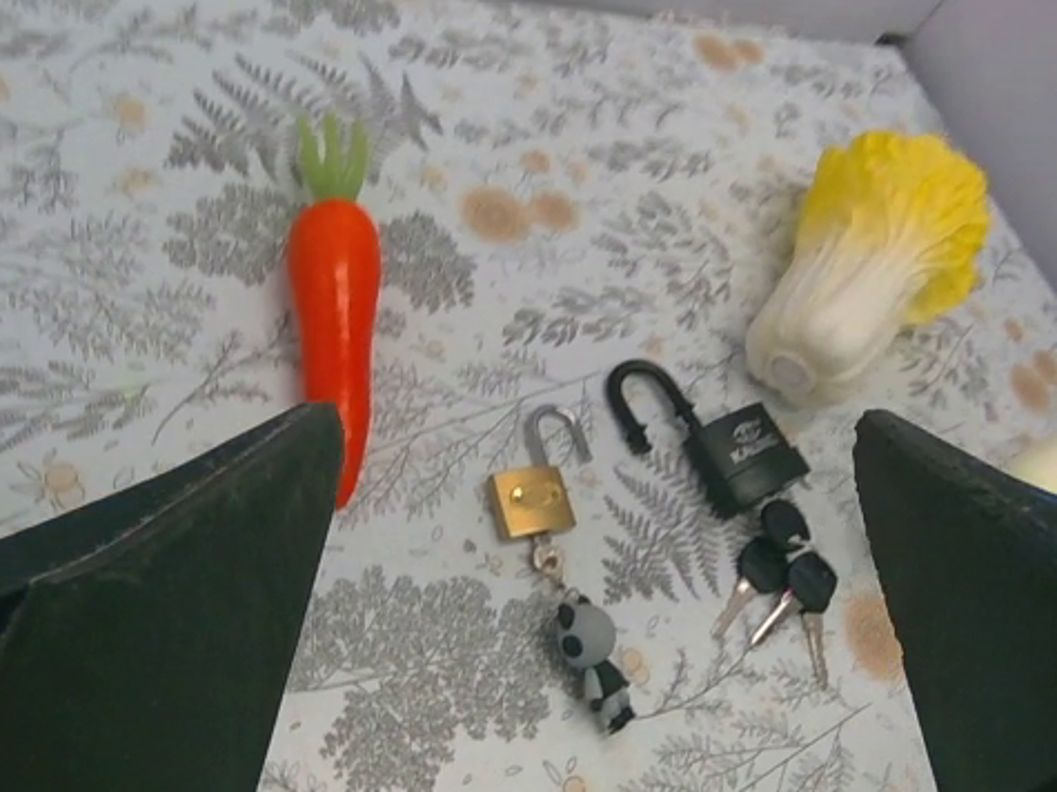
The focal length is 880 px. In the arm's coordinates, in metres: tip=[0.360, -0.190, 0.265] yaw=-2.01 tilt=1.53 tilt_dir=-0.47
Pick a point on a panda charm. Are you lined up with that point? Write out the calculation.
Panda charm: pixel (584, 626)
Going straight down, the gripper lands at: (296, 720)
Error right in the picture ~ 0.109 m
Error up in the picture ~ 0.046 m
Picture right, in the arm's axes = (cos(yaw), sin(yaw)) = (cos(-2.01), sin(-2.01)) = (-0.425, -0.905)
Picture up, in the arm's axes = (-sin(yaw), cos(yaw)) = (0.905, -0.425)
Move = error right * picture right + error up * picture up = 0.109 * (-0.425, -0.905) + 0.046 * (0.905, -0.425) = (-0.005, -0.118) m
Goal = tip + move = (0.360, -0.190) + (-0.005, -0.118) = (0.355, -0.308) m
Length of the move = sqrt((-0.005)**2 + (-0.118)**2) = 0.118 m
Lined up (within 0.02 m)? 0.118 >= 0.02, so no
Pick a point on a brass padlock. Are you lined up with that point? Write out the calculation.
Brass padlock: pixel (528, 497)
Going straight down, the gripper lands at: (296, 720)
Error right in the picture ~ 0.083 m
Error up in the picture ~ 0.104 m
Picture right, in the arm's axes = (cos(yaw), sin(yaw)) = (cos(-2.01), sin(-2.01)) = (-0.425, -0.905)
Picture up, in the arm's axes = (-sin(yaw), cos(yaw)) = (0.905, -0.425)
Move = error right * picture right + error up * picture up = 0.083 * (-0.425, -0.905) + 0.104 * (0.905, -0.425) = (0.059, -0.119) m
Goal = tip + move = (0.360, -0.190) + (0.059, -0.119) = (0.419, -0.309) m
Length of the move = sqrt(0.059**2 + (-0.119)**2) = 0.133 m
Lined up (within 0.02 m)? 0.133 >= 0.02, so no
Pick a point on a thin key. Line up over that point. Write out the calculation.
Thin key: pixel (811, 590)
Going straight down, the gripper lands at: (296, 720)
Error right in the picture ~ 0.240 m
Error up in the picture ~ 0.083 m
Picture right, in the arm's axes = (cos(yaw), sin(yaw)) = (cos(-2.01), sin(-2.01)) = (-0.425, -0.905)
Picture up, in the arm's axes = (-sin(yaw), cos(yaw)) = (0.905, -0.425)
Move = error right * picture right + error up * picture up = 0.240 * (-0.425, -0.905) + 0.083 * (0.905, -0.425) = (-0.027, -0.252) m
Goal = tip + move = (0.360, -0.190) + (-0.027, -0.252) = (0.333, -0.442) m
Length of the move = sqrt((-0.027)**2 + (-0.252)**2) = 0.253 m
Lined up to begin with (within 0.02 m)? 0.253 >= 0.02, so no
